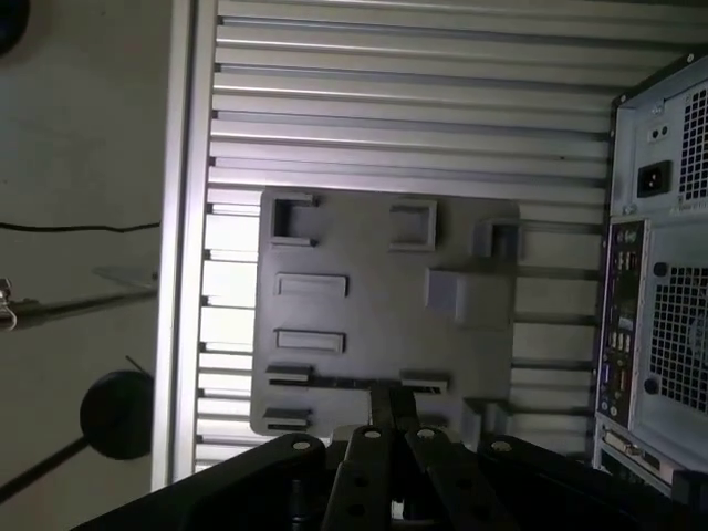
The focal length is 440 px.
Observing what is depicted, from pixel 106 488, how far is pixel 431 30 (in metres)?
1.375

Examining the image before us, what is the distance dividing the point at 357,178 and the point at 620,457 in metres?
0.299

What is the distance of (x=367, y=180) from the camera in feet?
1.212

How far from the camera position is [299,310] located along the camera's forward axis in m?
0.362

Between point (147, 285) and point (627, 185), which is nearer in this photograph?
point (627, 185)

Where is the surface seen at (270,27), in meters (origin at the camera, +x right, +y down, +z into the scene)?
(-0.071, -0.206, 0.368)

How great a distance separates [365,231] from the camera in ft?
1.194

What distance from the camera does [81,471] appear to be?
119.0 cm

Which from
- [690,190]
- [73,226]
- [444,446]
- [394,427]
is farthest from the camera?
[73,226]

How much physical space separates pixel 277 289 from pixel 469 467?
279 millimetres

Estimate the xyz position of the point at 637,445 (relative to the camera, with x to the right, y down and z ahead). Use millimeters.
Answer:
(202, 125, 308)

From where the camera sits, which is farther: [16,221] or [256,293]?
[16,221]

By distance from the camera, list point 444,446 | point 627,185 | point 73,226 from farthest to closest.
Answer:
1. point 73,226
2. point 627,185
3. point 444,446

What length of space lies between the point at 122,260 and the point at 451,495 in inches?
50.03

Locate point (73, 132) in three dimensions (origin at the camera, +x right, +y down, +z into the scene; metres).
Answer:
(-0.758, -0.372, 1.166)

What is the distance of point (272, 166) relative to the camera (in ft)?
1.214

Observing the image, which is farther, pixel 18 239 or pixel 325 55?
pixel 18 239

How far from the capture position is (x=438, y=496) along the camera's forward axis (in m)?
0.081

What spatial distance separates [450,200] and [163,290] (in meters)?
0.254

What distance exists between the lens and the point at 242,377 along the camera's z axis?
1.220 ft

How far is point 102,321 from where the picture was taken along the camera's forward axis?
3.854 ft

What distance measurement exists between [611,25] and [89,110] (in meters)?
1.247

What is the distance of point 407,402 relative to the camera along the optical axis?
14.8 centimetres
